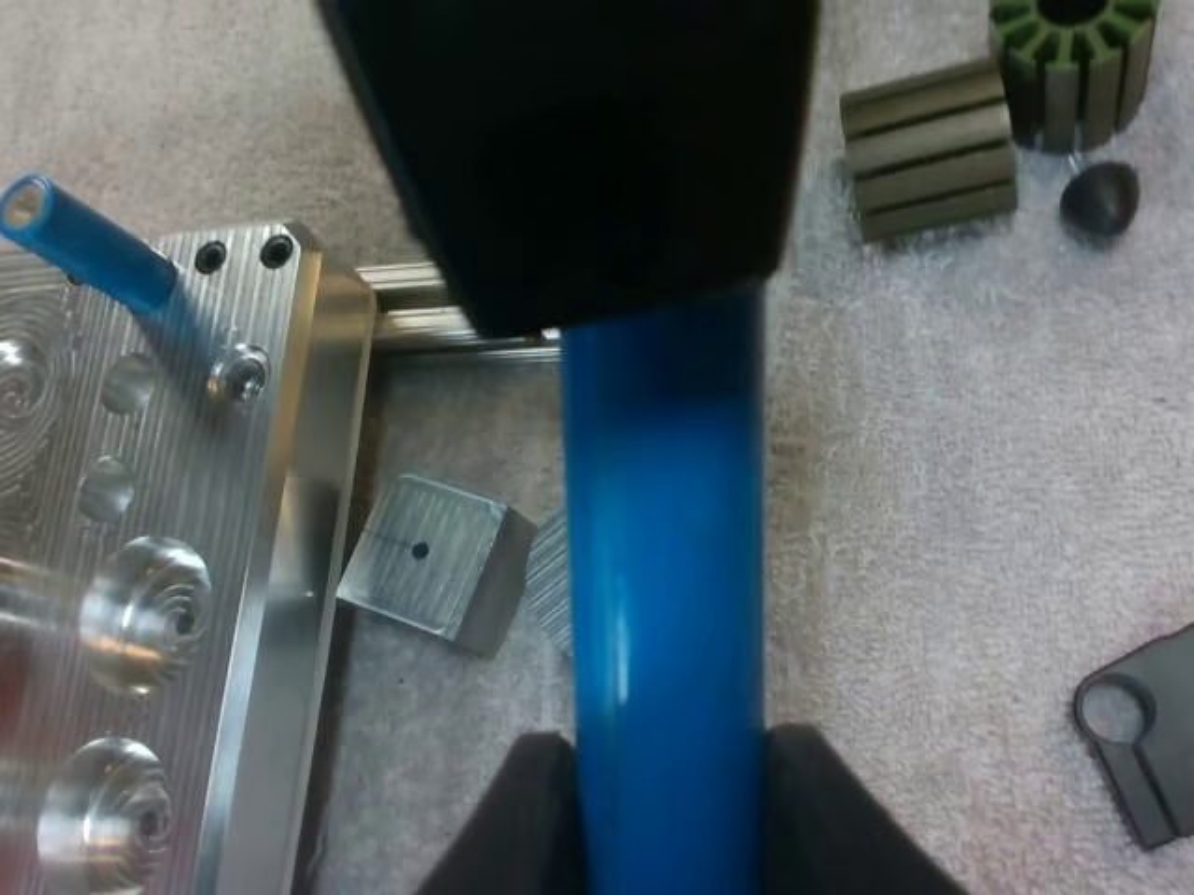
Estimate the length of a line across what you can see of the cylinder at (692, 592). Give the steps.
Real size ~ 1.5 cm
Opposite edges: (569, 592), (760, 592)
Apparent size = 760 - 569 = 191 px
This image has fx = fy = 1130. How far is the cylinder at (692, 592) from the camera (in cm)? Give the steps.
Depth = focal length * real size / apparent size = 1130 * 1.5 / 191 = 8.9 cm
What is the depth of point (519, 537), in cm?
31.6
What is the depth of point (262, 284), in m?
0.32
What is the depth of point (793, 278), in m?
0.33
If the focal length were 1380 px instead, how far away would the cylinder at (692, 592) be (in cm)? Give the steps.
Depth = focal length * real size / apparent size = 1380 * 1.5 / 191 = 10.8 cm
